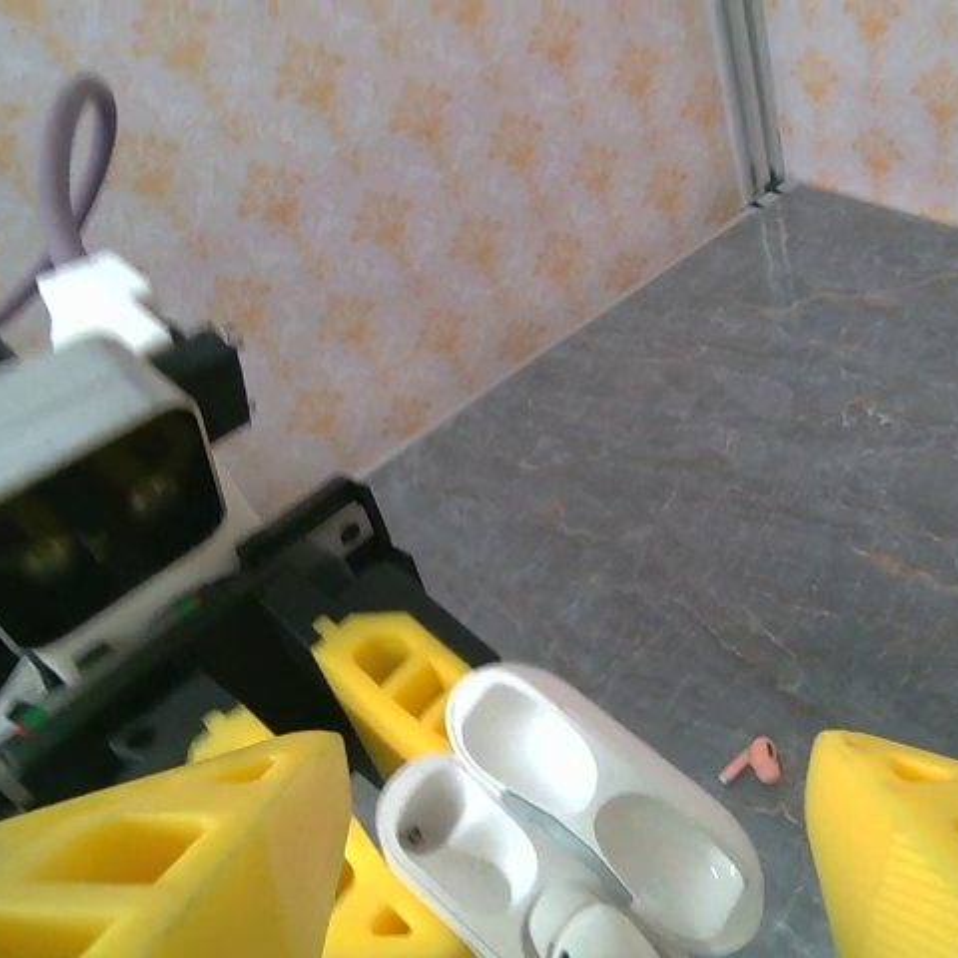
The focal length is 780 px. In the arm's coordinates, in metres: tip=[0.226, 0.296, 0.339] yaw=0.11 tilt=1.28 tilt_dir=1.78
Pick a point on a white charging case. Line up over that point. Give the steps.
White charging case: at (501, 869)
Going straight down, the gripper lands at: (663, 889)
Offset right in the picture ≈ -0.026 m
Offset up in the picture ≈ 0.005 m
Picture right, in the arm's axes = (cos(yaw), sin(yaw)) = (cos(0.11), sin(0.11)) = (0.994, 0.110)
Picture up, in the arm's axes = (-sin(yaw), cos(yaw)) = (-0.110, 0.994)
Move = offset right * picture right + offset up * picture up = -0.026 * (0.994, 0.110) + 0.005 * (-0.110, 0.994) = (-0.026, 0.002) m
New position = tip + move = (0.226, 0.296) + (-0.026, 0.002) = (0.200, 0.298) m
Length of the move = sqrt((-0.026)^2 + 0.002^2) = 0.026 m
Lined up before moving (within 0.02 m)? 0.026 >= 0.02, so no
